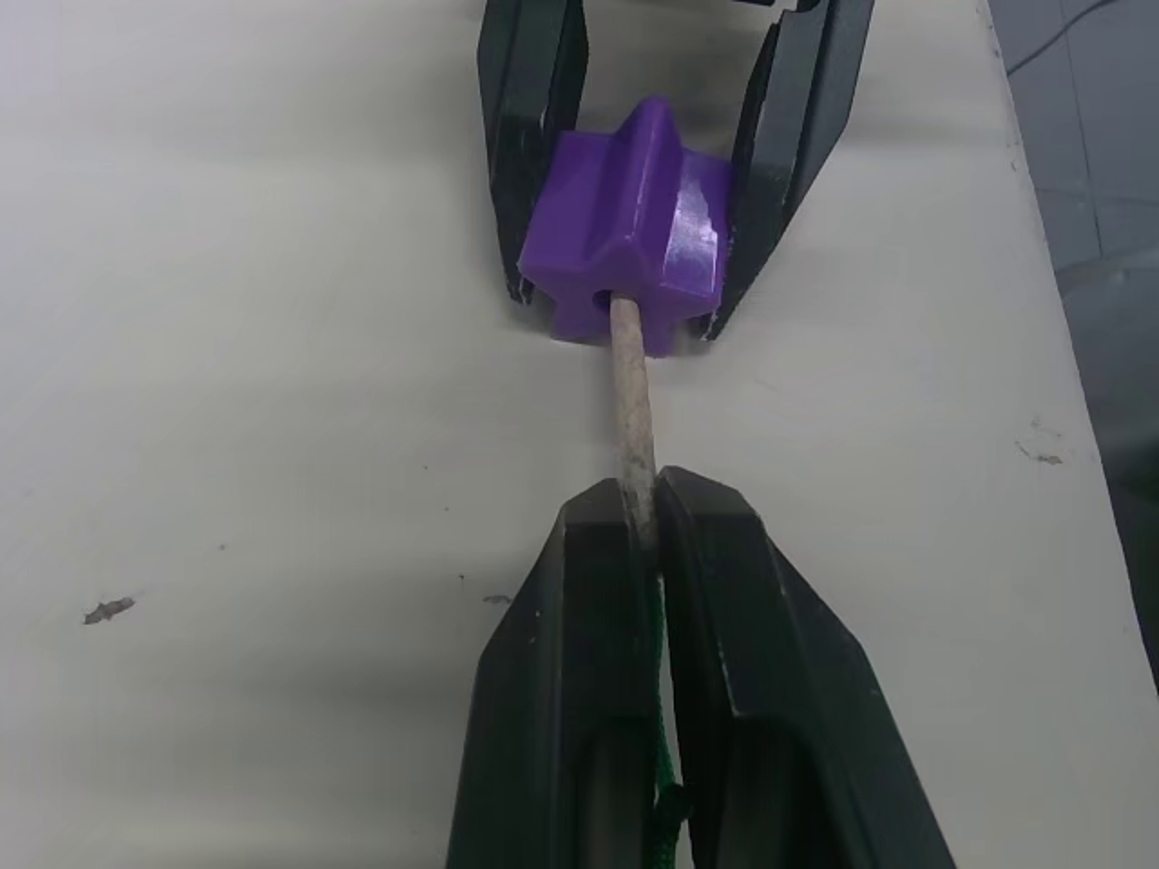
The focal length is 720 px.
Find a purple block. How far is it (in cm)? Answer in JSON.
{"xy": [625, 229], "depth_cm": 10.7}
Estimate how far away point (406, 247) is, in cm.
13.7
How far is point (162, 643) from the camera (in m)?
0.11
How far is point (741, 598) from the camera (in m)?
0.07
